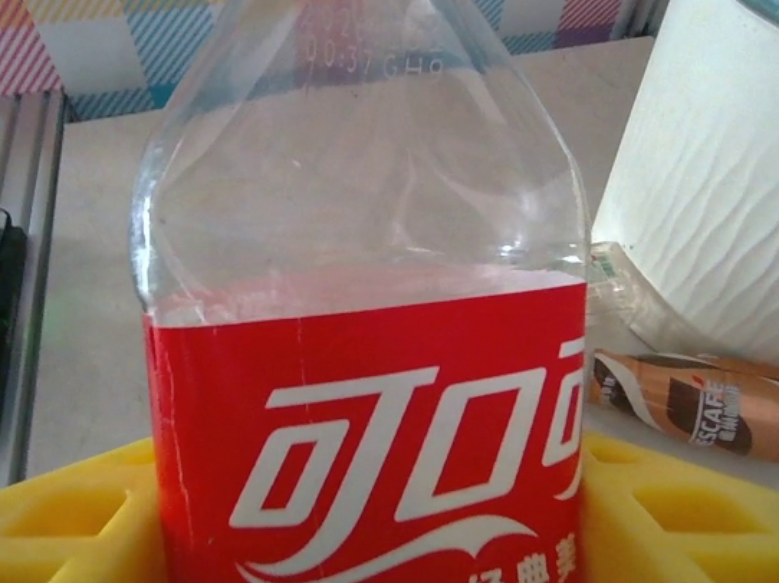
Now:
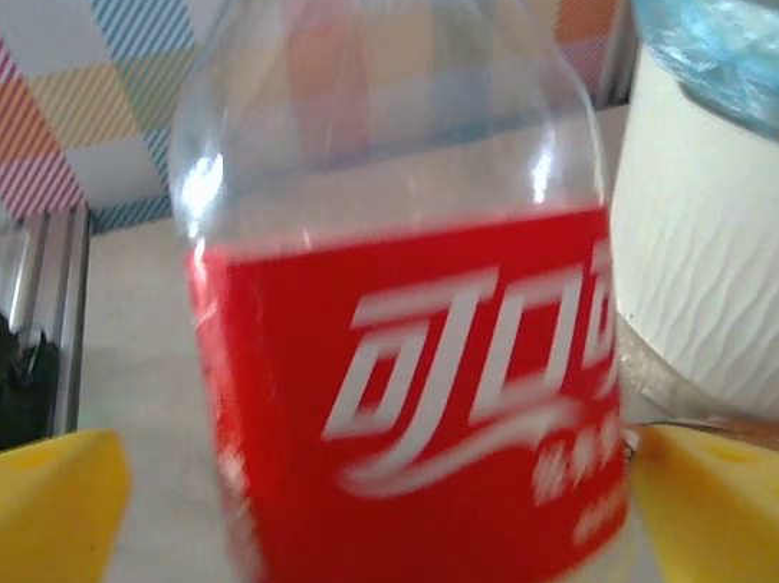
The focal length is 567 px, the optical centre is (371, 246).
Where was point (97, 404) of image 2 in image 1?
[65, 295]
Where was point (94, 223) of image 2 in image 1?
[69, 109]
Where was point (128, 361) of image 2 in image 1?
[100, 254]
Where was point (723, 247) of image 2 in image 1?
[747, 174]
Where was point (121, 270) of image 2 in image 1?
[97, 161]
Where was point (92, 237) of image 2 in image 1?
[67, 125]
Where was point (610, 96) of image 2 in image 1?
[627, 27]
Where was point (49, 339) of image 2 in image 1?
[16, 225]
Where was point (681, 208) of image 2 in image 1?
[708, 129]
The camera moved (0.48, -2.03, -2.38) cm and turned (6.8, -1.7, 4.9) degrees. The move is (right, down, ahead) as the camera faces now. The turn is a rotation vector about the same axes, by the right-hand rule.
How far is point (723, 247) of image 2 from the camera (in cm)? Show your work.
In image 1: (747, 174)
Lens distortion: small
With the camera's turn undone = (747, 174) rotated by (-6.8, 1.7, -4.9) degrees = (762, 208)
Parallax in x = 762 - 723 = 39 px
Pixels from centre = 762 - 371 = 391 px
Depth = (focal length * move right - pixels from centre * move ahead) / parallax = (567 * 0.48 - 391 * (-2.38)) / 39 = (272.16 - (-930.58)) / 39 = 1202.74 / 39 = 30.8 cm
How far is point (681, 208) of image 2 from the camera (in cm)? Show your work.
In image 1: (708, 129)
Lens distortion: small
With the camera's turn undone = (708, 129) rotated by (-6.8, 1.7, -4.9) degrees = (716, 167)
Parallax in y = 167 - 208 = -41 px
Pixels from centre = 167 - 246 = -79 px
Depth = (focal length * move down - pixels from centre * move ahead) / parallax = (567 * (-2.03) - (-79) * (-2.38)) / (-41) = (-1151.01 - 188.02) / (-41) = -1339.03 / (-41) = 32.7 cm
